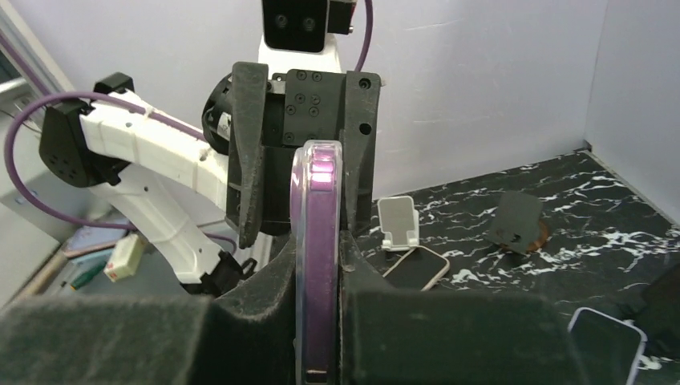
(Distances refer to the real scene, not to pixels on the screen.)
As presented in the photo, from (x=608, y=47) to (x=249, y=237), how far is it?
0.798m

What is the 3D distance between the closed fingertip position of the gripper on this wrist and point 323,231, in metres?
0.062

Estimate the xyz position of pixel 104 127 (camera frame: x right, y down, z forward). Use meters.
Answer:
(-0.248, -0.073, 0.362)

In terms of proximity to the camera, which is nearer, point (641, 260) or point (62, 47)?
point (641, 260)

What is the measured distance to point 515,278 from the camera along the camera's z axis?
0.556 m

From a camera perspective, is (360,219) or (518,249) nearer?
(360,219)

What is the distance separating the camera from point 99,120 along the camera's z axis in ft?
1.179

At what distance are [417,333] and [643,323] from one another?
22.69 inches

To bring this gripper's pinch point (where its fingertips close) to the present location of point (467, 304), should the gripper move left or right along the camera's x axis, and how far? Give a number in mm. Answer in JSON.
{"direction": "right", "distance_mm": 20}

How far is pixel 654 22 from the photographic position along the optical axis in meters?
0.552

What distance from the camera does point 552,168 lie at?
2.427 feet

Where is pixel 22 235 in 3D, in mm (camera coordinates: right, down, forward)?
(-1931, 238, 2085)

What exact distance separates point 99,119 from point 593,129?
89.8 centimetres

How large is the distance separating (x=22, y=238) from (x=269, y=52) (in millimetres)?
2656

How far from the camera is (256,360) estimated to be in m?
0.045

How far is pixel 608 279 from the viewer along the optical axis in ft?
1.693

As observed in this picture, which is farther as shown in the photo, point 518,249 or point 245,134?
point 518,249

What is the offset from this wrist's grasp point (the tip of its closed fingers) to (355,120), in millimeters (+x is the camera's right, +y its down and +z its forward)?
(17, -63, 62)

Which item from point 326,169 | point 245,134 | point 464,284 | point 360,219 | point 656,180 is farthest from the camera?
point 656,180

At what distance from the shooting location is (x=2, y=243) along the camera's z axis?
2.013 metres

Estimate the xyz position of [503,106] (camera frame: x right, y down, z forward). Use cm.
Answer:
(35.0, -19.2, 74.0)

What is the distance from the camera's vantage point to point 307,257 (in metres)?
0.087

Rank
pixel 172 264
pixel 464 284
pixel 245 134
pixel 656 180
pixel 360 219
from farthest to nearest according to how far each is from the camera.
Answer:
pixel 656 180 > pixel 464 284 > pixel 172 264 > pixel 360 219 > pixel 245 134

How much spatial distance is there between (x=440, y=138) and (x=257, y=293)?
755mm

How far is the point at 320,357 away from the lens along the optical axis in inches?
3.35

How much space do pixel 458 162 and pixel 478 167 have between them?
0.054 meters

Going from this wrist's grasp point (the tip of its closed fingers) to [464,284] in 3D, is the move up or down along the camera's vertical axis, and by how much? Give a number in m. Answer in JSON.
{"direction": "down", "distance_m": 0.128}
